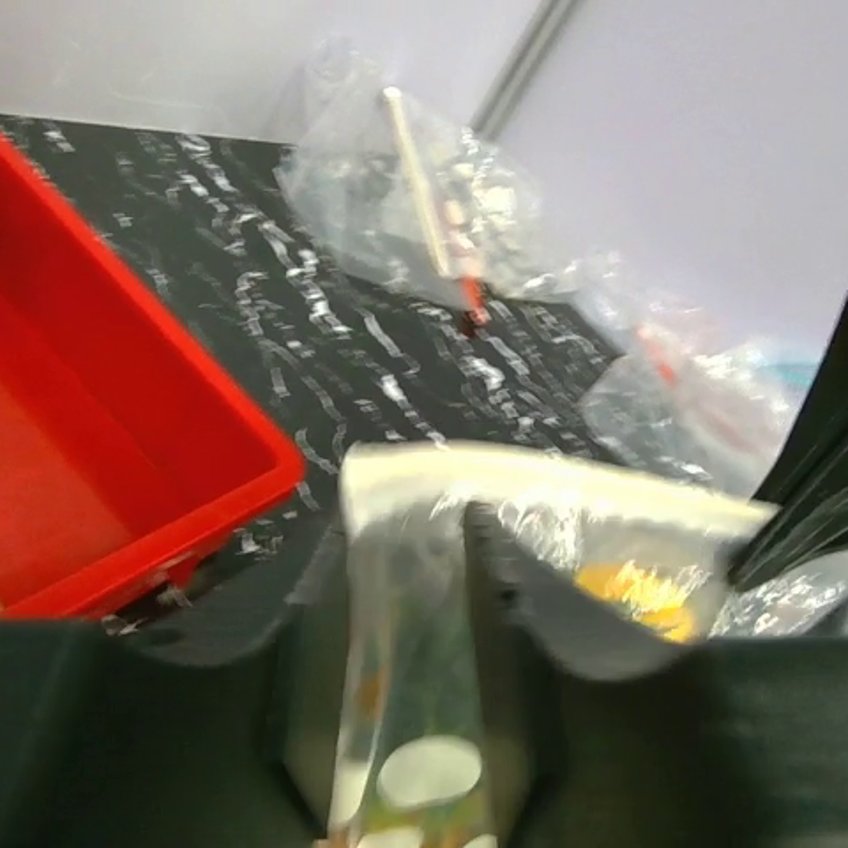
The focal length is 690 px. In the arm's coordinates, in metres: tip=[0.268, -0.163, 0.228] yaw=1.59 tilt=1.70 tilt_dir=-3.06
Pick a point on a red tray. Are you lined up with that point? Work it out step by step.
Red tray: pixel (76, 454)
Going straight down, the gripper lands at: (410, 519)
Gap right in the image ~ -0.098 m
Gap up in the image ~ 0.168 m
Image right, in the arm's axes = (cos(yaw), sin(yaw)) = (cos(1.59), sin(1.59)) = (-0.019, 1.000)
Image up, in the arm's axes = (-sin(yaw), cos(yaw)) = (-1.000, -0.019)
Move = gap right * image right + gap up * image up = -0.098 * (-0.019, 1.000) + 0.168 * (-1.000, -0.019) = (-0.166, -0.101) m
Target = tip + move = (0.268, -0.163) + (-0.166, -0.101) = (0.102, -0.264) m
Length of the move = sqrt((-0.166)**2 + (-0.101)**2) = 0.194 m
Lined up (within 0.02 m)? 0.194 >= 0.02, so no
